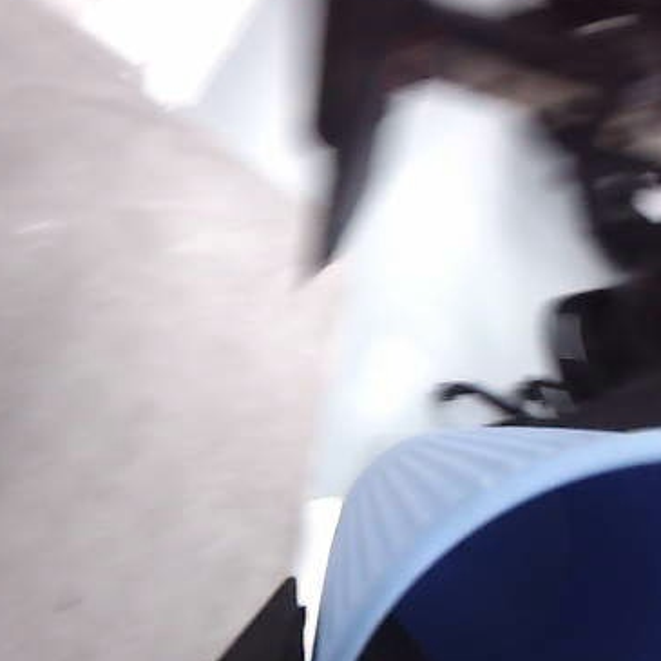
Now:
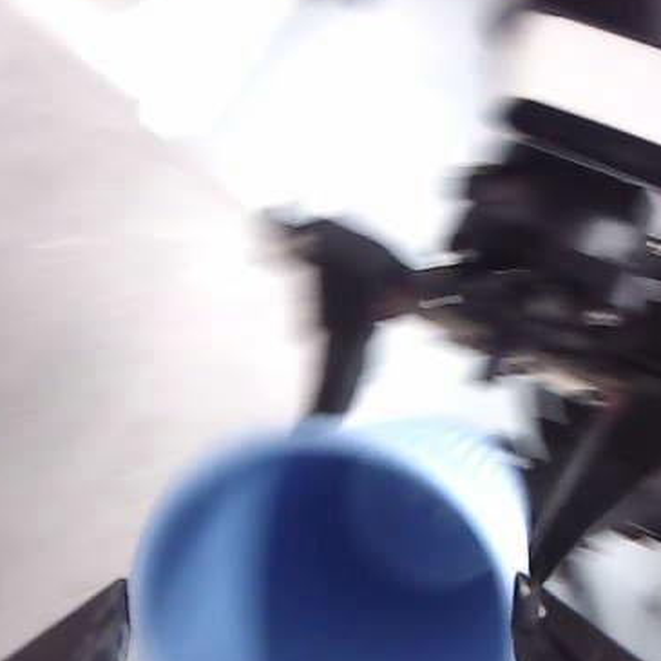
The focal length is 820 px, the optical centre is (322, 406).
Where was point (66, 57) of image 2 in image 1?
[50, 25]
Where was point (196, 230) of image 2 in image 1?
[196, 201]
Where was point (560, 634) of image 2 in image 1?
on the gripper
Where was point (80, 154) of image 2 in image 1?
[68, 128]
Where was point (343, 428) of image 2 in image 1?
moved
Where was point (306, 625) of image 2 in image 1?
out of view
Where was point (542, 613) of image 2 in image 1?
on the gripper
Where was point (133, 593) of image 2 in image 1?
on the gripper
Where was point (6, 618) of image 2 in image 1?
out of view
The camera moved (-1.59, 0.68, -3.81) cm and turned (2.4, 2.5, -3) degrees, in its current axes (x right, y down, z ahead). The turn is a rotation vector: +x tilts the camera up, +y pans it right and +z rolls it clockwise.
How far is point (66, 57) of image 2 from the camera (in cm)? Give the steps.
Same point in image 1: (50, 25)
Lens distortion: small
With the camera's turn undone = (50, 25) rotated by (-2.4, -2.5, 3) degrees = (35, 46)
Shift in x = 35 - 66 = -31 px
Pixels from centre = 35 - 322 = -287 px
Depth = (focal length × move right - pixels from centre × move ahead) / shift = (820 × (-1.59) - (-287) × (-3.81)) / (-31) = (-1303.8 - 1093.47) / (-31) = -2397.27 / (-31) = 77.3 cm
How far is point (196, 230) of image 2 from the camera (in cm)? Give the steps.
Same point in image 1: (196, 201)
Lens distortion: small
With the camera's turn undone = (196, 201) rotated by (-2.4, -2.5, 3) degrees = (171, 229)
Shift in x = 171 - 196 = -25 px
Pixels from centre = 171 - 322 = -151 px
Depth = (focal length × move right - pixels from centre × move ahead) / shift = (820 × (-1.59) - (-151) × (-3.81)) / (-25) = (-1303.8 - 575.31) / (-25) = -1879.11 / (-25) = 75.2 cm
